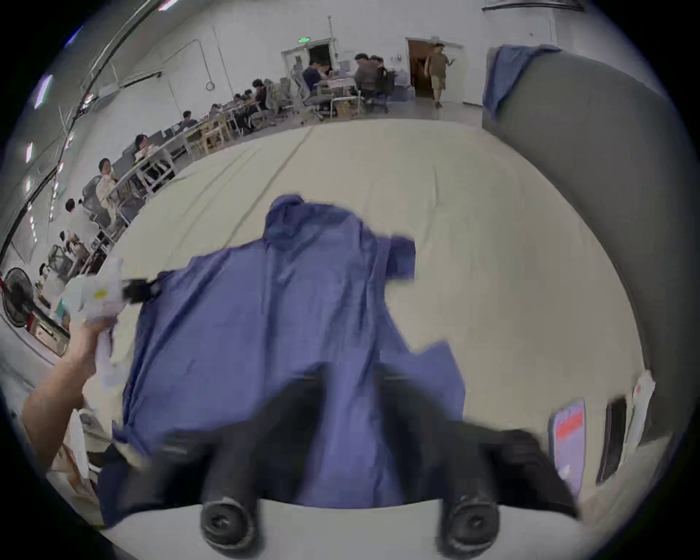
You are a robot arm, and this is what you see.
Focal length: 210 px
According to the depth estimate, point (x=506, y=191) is 39.6 cm from the camera.
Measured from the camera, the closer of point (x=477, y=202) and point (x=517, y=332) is point (x=517, y=332).
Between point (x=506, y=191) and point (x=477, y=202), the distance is 13.4 cm.
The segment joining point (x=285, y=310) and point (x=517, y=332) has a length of 32.4 cm.
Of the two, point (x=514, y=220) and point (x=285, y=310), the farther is point (x=514, y=220).
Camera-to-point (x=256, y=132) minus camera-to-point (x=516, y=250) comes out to 323.2 cm.
